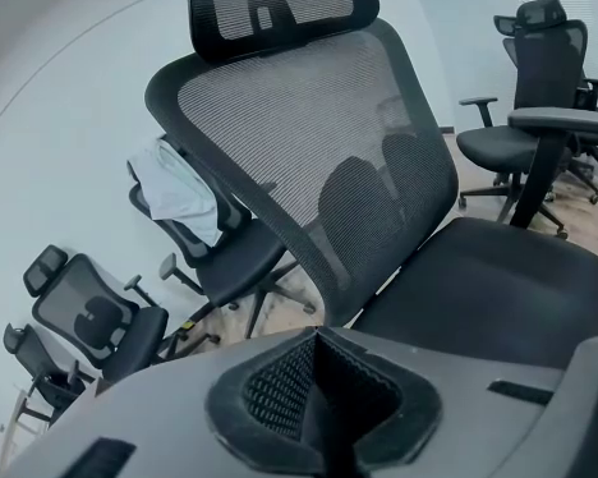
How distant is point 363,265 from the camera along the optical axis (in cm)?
32.9

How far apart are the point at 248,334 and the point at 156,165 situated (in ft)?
3.540

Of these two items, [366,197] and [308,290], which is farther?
[308,290]

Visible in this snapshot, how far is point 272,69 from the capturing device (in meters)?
0.250

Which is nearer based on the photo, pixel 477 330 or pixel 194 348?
pixel 477 330

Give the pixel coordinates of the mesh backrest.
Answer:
(289, 146)

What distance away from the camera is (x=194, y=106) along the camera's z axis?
0.229 metres

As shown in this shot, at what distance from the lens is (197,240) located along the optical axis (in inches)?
42.77

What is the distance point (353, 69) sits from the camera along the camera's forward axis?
11.02 inches

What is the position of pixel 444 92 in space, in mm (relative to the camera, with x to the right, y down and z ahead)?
(1614, -1659, 1498)

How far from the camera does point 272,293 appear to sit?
1329 millimetres

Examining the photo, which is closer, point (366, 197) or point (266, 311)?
point (366, 197)

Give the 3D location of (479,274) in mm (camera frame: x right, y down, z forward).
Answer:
(389, 81, 316)

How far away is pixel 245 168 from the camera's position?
25.6 centimetres

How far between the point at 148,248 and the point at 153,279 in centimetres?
23.8

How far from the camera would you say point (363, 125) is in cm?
30.2

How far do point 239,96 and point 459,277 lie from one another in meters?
0.547

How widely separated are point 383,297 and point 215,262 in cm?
90.2
